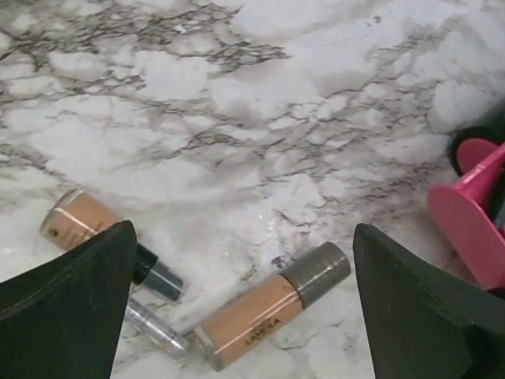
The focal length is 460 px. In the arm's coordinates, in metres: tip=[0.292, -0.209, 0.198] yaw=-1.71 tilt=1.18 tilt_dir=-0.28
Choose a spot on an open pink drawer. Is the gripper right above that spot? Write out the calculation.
Open pink drawer: pixel (473, 229)
Going straight down, the gripper lands at: (173, 271)
Gap right in the image ≈ 0.179 m
Gap up in the image ≈ 0.025 m
Image right, in the arm's axes = (cos(yaw), sin(yaw)) = (cos(-1.71), sin(-1.71)) = (-0.139, -0.990)
Image up, in the arm's axes = (-sin(yaw), cos(yaw)) = (0.990, -0.139)
Move = gap right × image right + gap up × image up = 0.179 × (-0.139, -0.990) + 0.025 × (0.990, -0.139) = (0.000, -0.181) m
Target = tip + move = (0.292, -0.209) + (0.000, -0.181) = (0.292, -0.390) m
Distance to move = √(0.000² + (-0.181)²) = 0.181 m
Lined up (within 0.02 m)? 0.181 ≥ 0.02, so no
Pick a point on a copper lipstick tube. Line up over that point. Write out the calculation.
Copper lipstick tube: pixel (267, 306)
Going straight down, the gripper lands at: (173, 271)
Gap right in the image ≈ 0.062 m
Gap up in the image ≈ -0.022 m
Image right, in the arm's axes = (cos(yaw), sin(yaw)) = (cos(-1.71), sin(-1.71)) = (-0.139, -0.990)
Image up, in the arm's axes = (-sin(yaw), cos(yaw)) = (0.990, -0.139)
Move = gap right × image right + gap up × image up = 0.062 × (-0.139, -0.990) + (-0.022) × (0.990, -0.139) = (-0.030, -0.058) m
Target = tip + move = (0.292, -0.209) + (-0.030, -0.058) = (0.262, -0.267) m
Distance to move = √((-0.030)² + (-0.058)²) = 0.065 m
Lined up before moving (within 0.02 m)? 0.065 ≥ 0.02, so no
